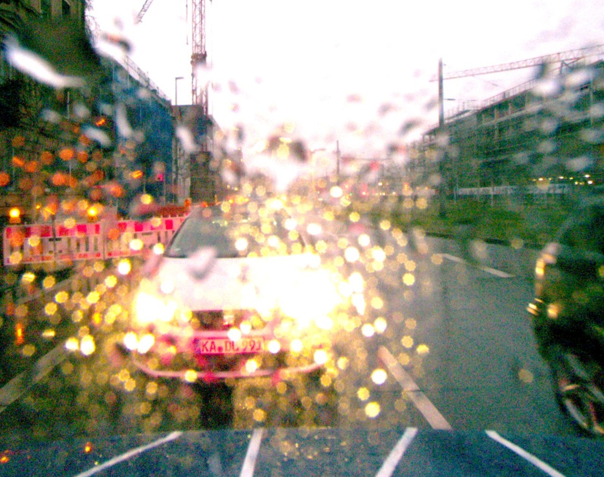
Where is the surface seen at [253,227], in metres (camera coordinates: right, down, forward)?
(-0.58, -0.14, 5.17)

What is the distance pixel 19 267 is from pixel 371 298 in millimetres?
7809

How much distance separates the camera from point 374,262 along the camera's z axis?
35.2ft

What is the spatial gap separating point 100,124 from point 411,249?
18239 millimetres

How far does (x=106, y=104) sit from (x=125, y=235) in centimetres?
1636

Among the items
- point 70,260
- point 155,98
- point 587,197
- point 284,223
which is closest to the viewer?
point 284,223

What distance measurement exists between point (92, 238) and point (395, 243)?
8.90m

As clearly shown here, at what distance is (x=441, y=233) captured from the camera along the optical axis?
16450 mm

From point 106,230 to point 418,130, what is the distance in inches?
1037

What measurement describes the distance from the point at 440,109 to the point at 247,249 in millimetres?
25067

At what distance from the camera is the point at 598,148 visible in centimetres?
6731

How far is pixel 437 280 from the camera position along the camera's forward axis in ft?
28.5

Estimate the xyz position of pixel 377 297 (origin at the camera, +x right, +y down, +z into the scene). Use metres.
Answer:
(1.13, 0.88, 7.37)

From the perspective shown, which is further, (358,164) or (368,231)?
(358,164)

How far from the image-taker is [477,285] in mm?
8294

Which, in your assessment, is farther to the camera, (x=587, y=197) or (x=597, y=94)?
(x=597, y=94)

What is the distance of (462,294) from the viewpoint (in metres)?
7.66

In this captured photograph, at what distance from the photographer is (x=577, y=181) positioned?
6860 centimetres

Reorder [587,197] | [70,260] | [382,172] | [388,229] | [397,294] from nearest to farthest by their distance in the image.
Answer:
[397,294], [70,260], [388,229], [382,172], [587,197]

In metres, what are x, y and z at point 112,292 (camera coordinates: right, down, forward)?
(-4.64, 1.27, 10.76)

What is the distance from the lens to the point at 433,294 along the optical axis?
759 centimetres

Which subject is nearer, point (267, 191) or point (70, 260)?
point (70, 260)

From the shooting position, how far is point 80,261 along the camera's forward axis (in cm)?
1044
